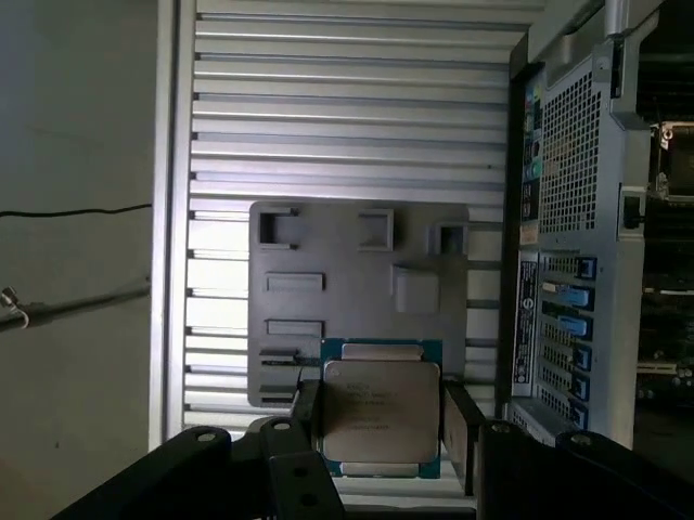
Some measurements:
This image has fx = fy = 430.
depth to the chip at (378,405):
0.5 ft.
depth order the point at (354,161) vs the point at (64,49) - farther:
The point at (64,49).
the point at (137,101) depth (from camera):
4.1 ft.
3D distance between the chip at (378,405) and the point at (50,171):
4.9 ft.
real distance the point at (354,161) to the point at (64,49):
4.3 ft.
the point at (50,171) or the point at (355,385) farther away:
The point at (50,171).
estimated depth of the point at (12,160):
4.2 ft.
